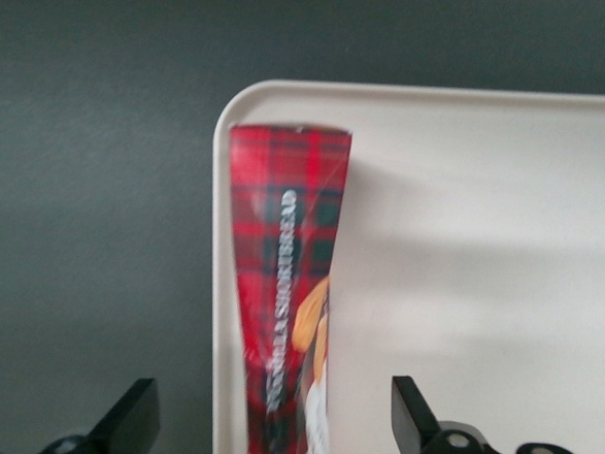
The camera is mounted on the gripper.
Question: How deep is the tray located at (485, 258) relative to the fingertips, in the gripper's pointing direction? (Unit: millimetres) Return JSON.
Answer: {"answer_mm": 84}

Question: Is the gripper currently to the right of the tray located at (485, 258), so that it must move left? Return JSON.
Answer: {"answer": false}

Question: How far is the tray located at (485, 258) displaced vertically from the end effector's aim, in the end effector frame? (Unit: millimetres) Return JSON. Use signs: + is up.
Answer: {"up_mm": 36}

